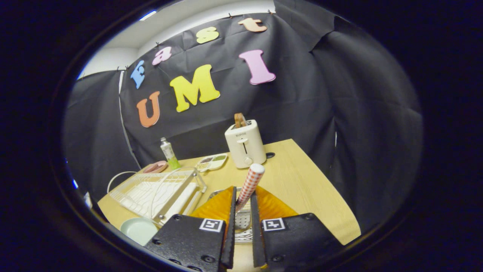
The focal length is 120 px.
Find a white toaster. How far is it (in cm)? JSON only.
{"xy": [243, 139], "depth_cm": 40.5}
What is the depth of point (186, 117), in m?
0.728
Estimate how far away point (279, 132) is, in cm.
70.9
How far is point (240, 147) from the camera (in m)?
0.418
